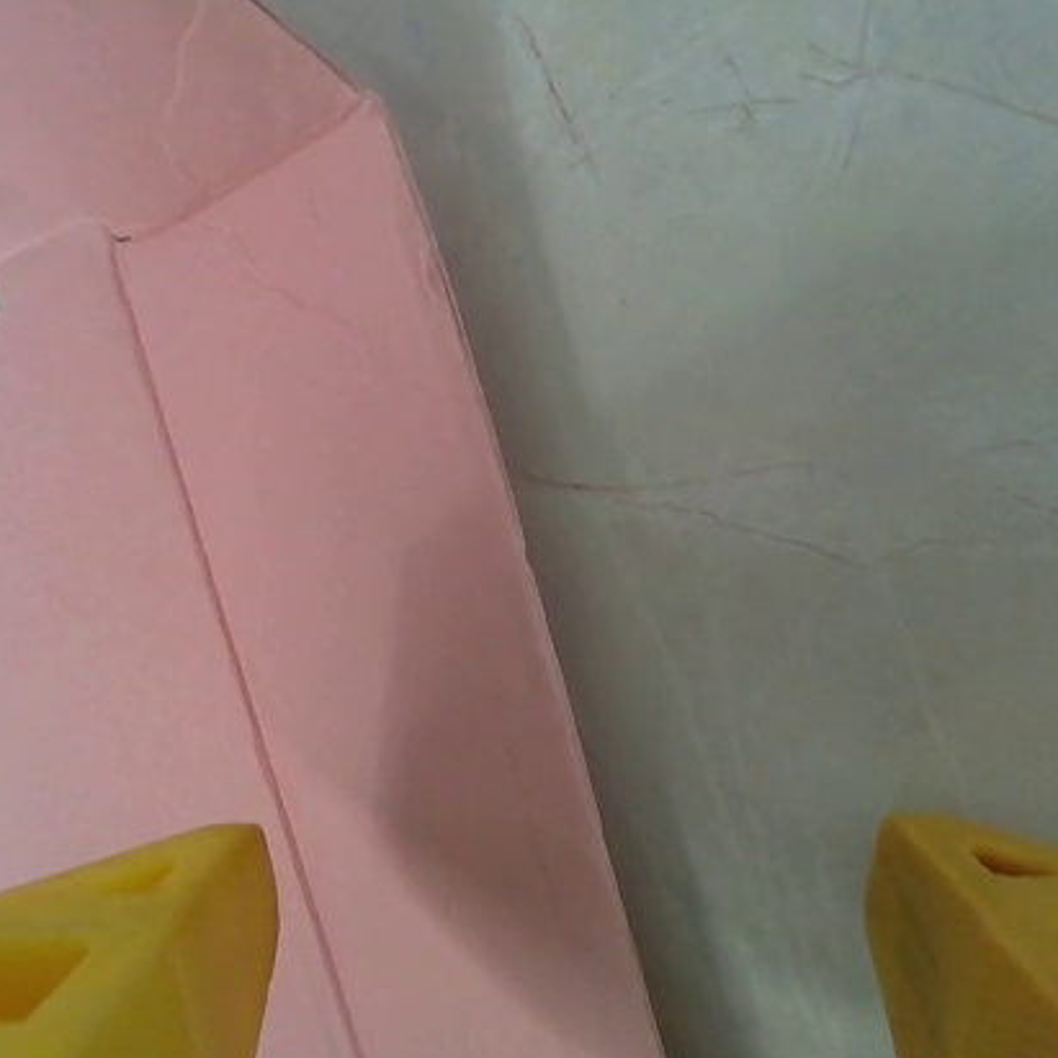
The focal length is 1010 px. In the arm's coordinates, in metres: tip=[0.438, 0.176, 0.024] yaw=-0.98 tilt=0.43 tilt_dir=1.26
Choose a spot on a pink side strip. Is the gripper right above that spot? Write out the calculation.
Pink side strip: at (384, 649)
Where the gripper would land: (595, 830)
Offset right in the picture: about -0.023 m
Offset up in the picture: about 0.018 m
Picture right, in the arm's axes = (cos(yaw), sin(yaw)) = (cos(-0.98), sin(-0.98)) = (0.557, -0.830)
Picture up, in the arm's axes = (-sin(yaw), cos(yaw)) = (0.830, 0.557)
Move = offset right * picture right + offset up * picture up = -0.023 * (0.557, -0.830) + 0.018 * (0.830, 0.557) = (0.002, 0.029) m
Target = tip + move = (0.438, 0.176) + (0.002, 0.029) = (0.440, 0.205) m
Length of the move = sqrt(0.002^2 + 0.029^2) = 0.029 m
Lined up (within 0.02 m)? 0.029 >= 0.02, so no
